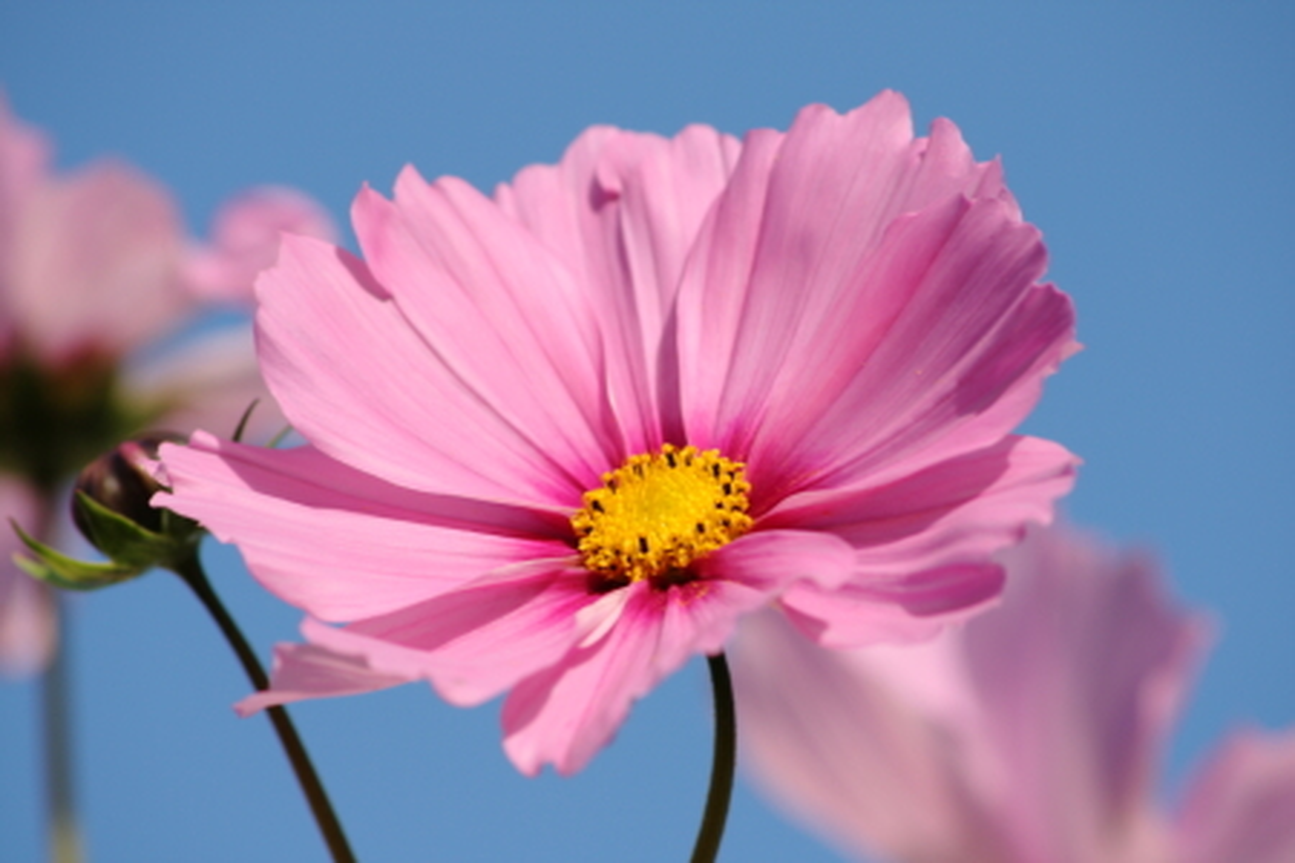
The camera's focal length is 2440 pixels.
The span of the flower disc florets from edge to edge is 0.6 in.
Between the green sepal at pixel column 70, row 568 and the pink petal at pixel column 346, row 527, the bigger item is the pink petal.
